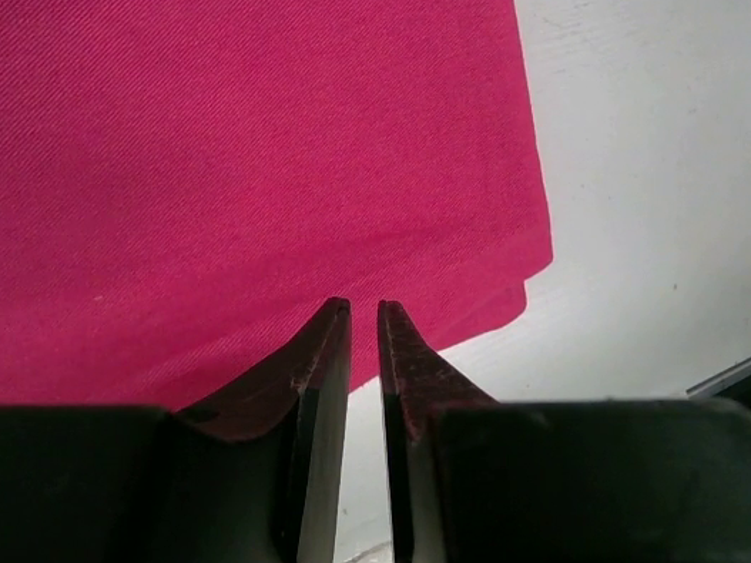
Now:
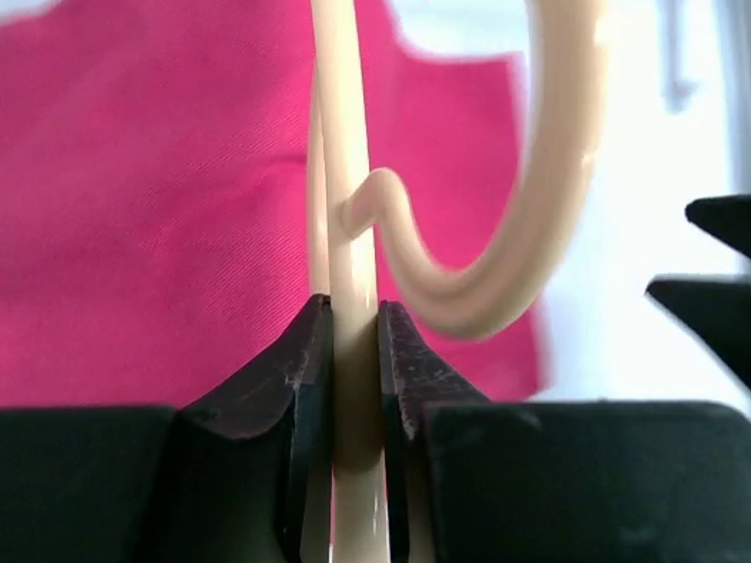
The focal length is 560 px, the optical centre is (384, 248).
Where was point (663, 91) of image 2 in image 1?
out of view
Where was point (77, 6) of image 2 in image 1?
out of view
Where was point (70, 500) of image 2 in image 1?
on the gripper
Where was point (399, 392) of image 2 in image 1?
on the gripper
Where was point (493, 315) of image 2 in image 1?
moved
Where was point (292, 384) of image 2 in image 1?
on the gripper
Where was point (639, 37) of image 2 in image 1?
out of view
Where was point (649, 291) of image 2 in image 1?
moved
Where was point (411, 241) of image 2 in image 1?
moved
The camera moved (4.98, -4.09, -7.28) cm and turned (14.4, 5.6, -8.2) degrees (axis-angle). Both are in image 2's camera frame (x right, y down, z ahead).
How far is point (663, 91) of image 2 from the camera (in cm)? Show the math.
In image 1: out of view, so can't triangulate
Depth by eye ≈ 52.2 cm
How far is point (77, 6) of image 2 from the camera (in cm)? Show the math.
In image 1: out of view, so can't triangulate
Depth by eye ≈ 29.0 cm
